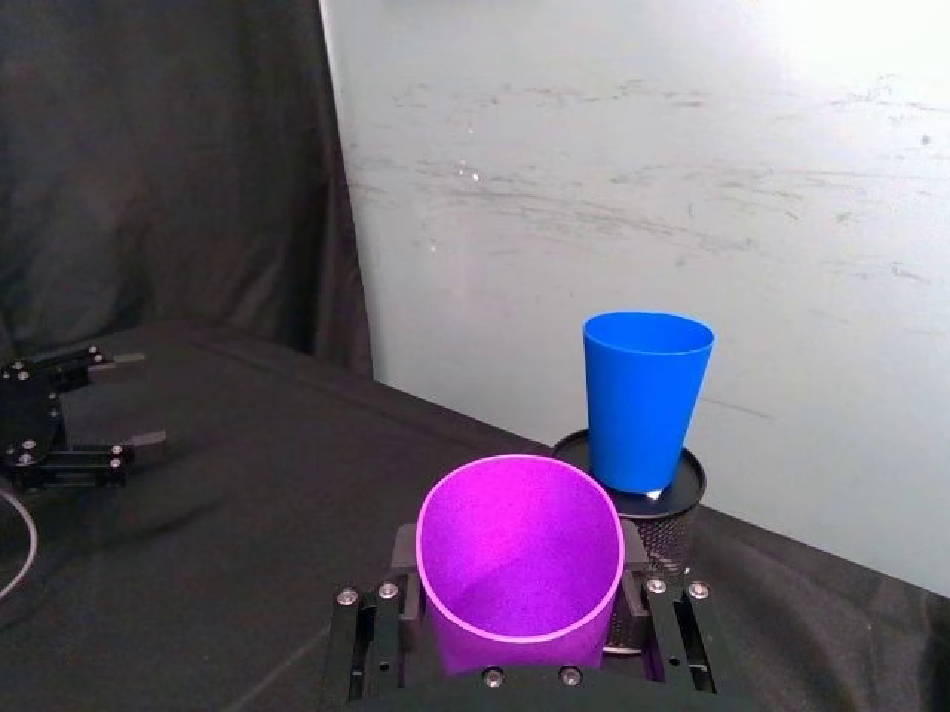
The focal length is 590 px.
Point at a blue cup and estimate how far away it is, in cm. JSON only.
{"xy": [644, 356], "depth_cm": 26.3}
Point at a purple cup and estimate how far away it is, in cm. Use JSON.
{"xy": [520, 534], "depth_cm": 16.9}
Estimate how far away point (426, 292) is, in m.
0.949
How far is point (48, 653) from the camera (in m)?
0.327
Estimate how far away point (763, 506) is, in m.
0.693
